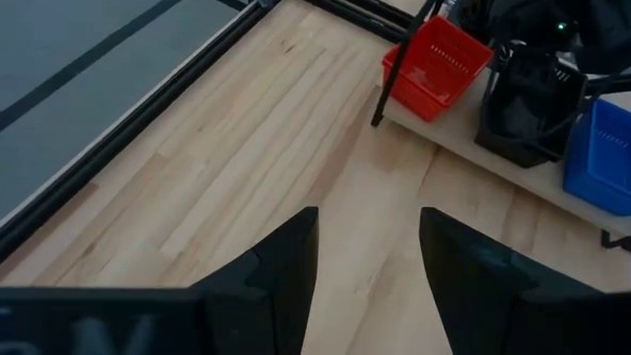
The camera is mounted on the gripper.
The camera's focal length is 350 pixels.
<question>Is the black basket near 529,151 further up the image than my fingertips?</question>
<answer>yes</answer>
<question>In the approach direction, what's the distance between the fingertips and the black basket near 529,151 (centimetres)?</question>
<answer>35.5 centimetres</answer>
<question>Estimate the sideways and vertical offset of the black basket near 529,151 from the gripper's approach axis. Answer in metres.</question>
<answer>right by 0.243 metres, then down by 0.087 metres</answer>
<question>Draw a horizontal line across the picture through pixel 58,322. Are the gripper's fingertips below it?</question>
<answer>no</answer>
